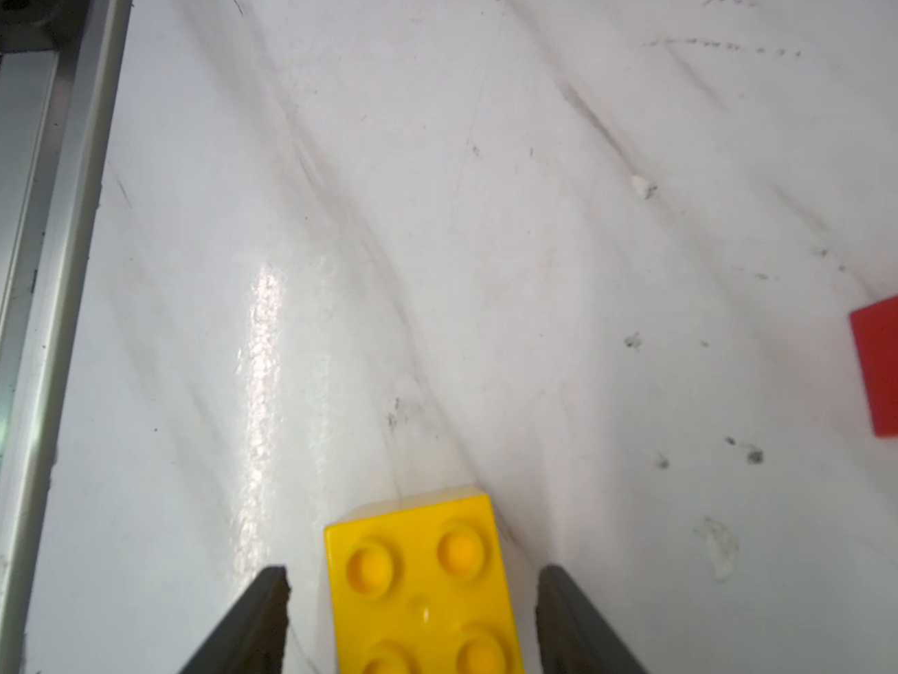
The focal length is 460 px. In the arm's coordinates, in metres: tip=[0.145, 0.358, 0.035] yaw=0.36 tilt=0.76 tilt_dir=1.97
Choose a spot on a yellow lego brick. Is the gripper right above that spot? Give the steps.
Yellow lego brick: at (427, 611)
Going straight down, the gripper lands at: (413, 601)
Offset right in the picture ≈ 0.003 m
Offset up in the picture ≈ 0.000 m
Picture right, in the arm's axes = (cos(yaw), sin(yaw)) = (cos(0.36), sin(0.36)) = (0.936, 0.352)
Picture up, in the arm's axes = (-sin(yaw), cos(yaw)) = (-0.352, 0.936)
Move = offset right * picture right + offset up * picture up = 0.003 * (0.936, 0.352) + 0.000 * (-0.352, 0.936) = (0.003, 0.001) m
Target = tip + move = (0.145, 0.358) + (0.003, 0.001) = (0.148, 0.359) m
Length of the move = sqrt(0.003^2 + 0.001^2) = 0.003 m
Lined up (within 0.02 m)? 0.003 < 0.02, so yes
